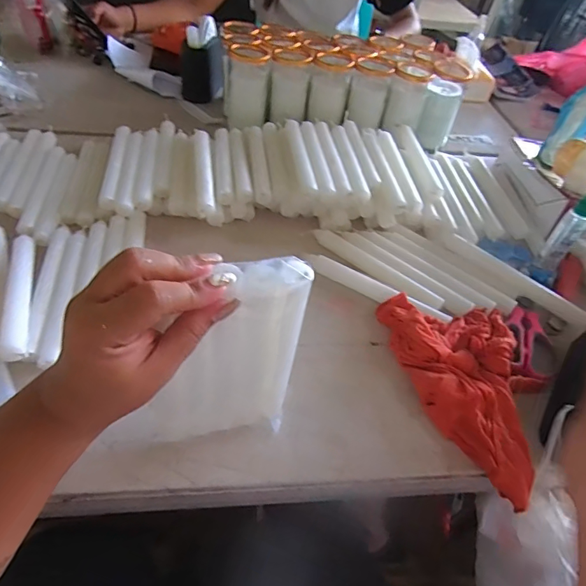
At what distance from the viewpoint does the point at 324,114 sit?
806 millimetres

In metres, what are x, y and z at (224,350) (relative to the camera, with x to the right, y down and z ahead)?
(-0.049, 0.041, 0.303)

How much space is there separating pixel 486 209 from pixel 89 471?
24.44 inches

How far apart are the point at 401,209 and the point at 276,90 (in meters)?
0.370

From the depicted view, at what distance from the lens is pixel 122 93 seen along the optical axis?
88.7 centimetres

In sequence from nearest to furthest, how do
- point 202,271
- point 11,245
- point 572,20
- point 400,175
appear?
point 202,271, point 11,245, point 400,175, point 572,20

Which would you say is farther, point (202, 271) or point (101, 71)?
point (101, 71)

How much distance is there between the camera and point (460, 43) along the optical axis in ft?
3.467

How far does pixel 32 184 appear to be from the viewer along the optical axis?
61.2 cm

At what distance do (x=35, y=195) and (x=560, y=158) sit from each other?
787mm

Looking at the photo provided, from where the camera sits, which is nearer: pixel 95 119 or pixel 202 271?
pixel 202 271

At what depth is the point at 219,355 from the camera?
12.08 inches

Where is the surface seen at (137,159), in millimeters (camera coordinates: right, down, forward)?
(-233, -201, 641)

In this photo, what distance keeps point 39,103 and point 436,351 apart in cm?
83.5

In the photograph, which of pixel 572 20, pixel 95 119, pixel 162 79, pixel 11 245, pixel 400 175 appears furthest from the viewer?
pixel 572 20

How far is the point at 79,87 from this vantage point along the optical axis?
900 mm

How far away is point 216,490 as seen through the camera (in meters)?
0.381

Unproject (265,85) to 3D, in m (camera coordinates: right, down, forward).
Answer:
(-0.049, -0.366, 0.751)

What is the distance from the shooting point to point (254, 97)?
0.762 m

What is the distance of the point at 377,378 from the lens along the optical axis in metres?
0.467

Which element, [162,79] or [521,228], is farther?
[162,79]

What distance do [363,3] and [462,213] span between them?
1.179m

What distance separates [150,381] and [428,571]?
81.1 centimetres
